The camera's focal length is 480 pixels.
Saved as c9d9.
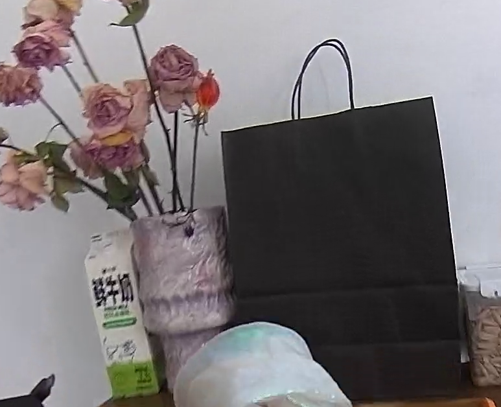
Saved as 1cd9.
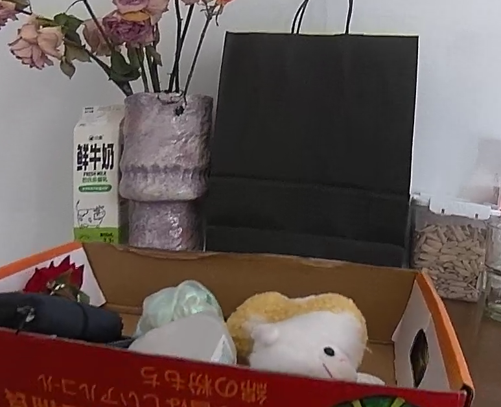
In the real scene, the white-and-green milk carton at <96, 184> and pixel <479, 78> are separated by 58.0 centimeters, point to point.
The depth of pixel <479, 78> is 63.8 centimeters.
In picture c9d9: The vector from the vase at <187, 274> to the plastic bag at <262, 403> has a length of 47.0 centimeters.
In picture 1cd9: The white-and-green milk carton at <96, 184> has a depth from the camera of 70.0 centimeters.
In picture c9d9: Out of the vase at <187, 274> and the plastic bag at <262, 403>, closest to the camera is the plastic bag.
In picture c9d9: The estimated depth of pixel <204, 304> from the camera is 58.2 centimeters.
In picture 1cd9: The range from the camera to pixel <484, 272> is 56.1 centimeters.
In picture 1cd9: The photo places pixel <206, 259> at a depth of 43.9 centimeters.
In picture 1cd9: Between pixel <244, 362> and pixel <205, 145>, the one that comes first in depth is pixel <244, 362>.
